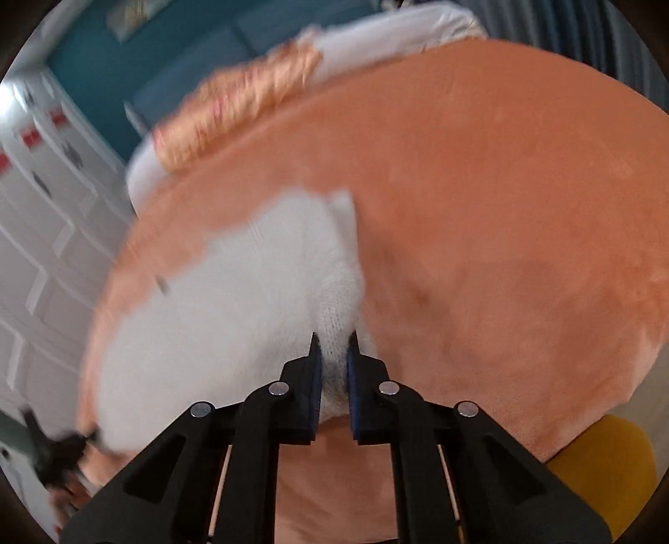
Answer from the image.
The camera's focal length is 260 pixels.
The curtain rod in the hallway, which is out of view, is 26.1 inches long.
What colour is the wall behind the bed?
The wall is teal.

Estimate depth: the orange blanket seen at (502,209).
~0.186 m

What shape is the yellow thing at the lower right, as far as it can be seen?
Rounded

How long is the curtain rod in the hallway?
26.1 inches

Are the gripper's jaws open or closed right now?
Nearly closed, pinching white fabric

